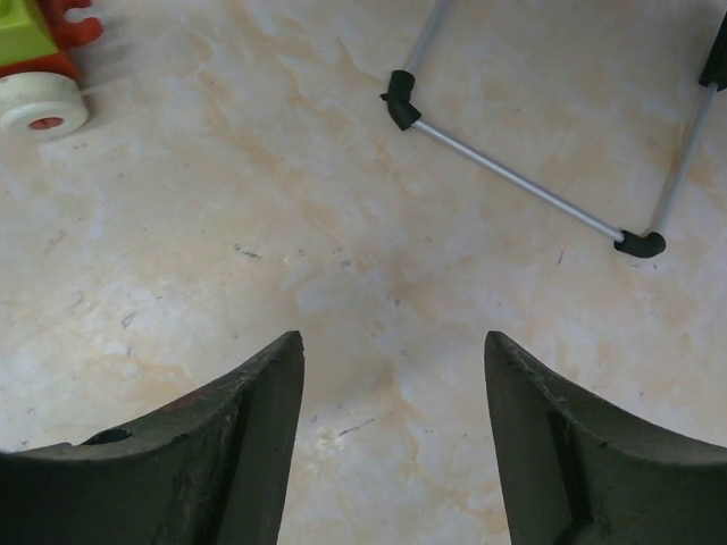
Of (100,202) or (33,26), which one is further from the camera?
(100,202)

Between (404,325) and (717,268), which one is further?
(717,268)

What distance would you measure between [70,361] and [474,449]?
170 mm

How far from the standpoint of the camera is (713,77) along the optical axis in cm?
24.7

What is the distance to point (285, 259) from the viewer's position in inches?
8.26

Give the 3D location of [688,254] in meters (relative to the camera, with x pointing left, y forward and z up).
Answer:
(-0.174, 0.246, 0.009)

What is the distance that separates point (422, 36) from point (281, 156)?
0.086m

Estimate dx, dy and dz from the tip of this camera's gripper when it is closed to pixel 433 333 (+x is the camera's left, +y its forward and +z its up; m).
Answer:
(-0.022, 0.071, -0.006)

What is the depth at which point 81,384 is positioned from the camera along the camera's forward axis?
195 mm

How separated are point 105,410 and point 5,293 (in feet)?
0.184

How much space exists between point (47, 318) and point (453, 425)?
17.0 centimetres

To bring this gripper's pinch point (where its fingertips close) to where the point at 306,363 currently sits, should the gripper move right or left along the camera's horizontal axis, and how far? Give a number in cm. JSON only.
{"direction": "left", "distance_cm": 3.4}

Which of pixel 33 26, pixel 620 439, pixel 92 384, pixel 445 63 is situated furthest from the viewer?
pixel 445 63

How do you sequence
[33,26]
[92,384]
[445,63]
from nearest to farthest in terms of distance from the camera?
[33,26] < [92,384] < [445,63]

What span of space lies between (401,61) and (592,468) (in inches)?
7.84

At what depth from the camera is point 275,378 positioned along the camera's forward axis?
0.113 m

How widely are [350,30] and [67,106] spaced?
115 mm

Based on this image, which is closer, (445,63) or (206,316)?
(206,316)

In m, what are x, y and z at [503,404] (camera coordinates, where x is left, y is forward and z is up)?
(-0.036, 0.124, -0.034)

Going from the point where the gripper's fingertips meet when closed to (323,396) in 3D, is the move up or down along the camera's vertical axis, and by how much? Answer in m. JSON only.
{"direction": "down", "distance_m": 0.031}

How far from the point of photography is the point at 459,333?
8.74 inches

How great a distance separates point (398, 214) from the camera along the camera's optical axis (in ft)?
0.718

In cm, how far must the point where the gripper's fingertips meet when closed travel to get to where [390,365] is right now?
7.0

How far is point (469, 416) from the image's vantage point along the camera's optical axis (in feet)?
0.727

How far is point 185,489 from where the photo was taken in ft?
0.227

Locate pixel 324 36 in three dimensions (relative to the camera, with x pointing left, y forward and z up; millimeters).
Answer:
(17, 216, 102)

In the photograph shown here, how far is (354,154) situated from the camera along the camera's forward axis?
216 millimetres
